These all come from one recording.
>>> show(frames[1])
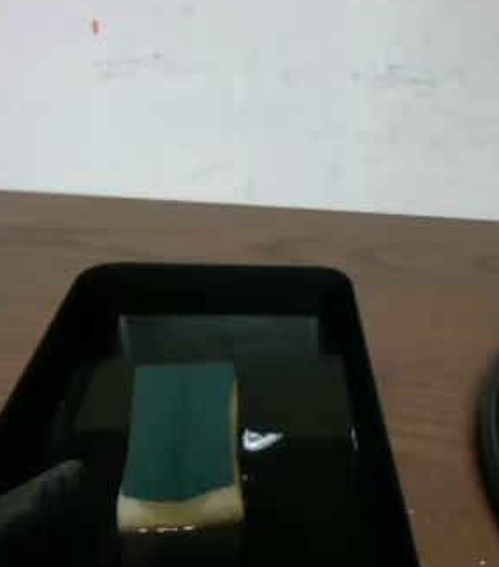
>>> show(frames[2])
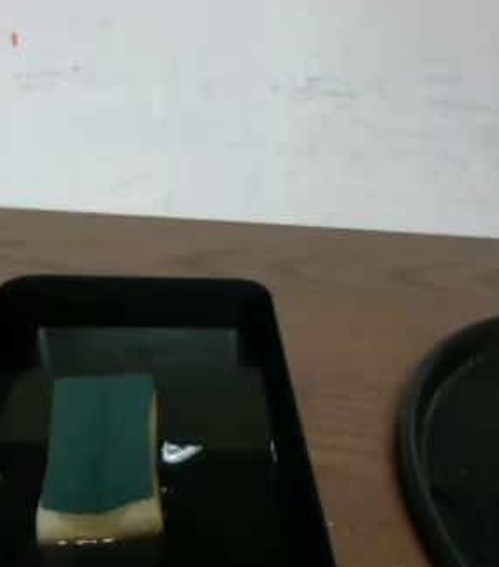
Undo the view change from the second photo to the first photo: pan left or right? Right
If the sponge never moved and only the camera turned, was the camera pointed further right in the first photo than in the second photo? No
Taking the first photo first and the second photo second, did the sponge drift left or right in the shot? Left
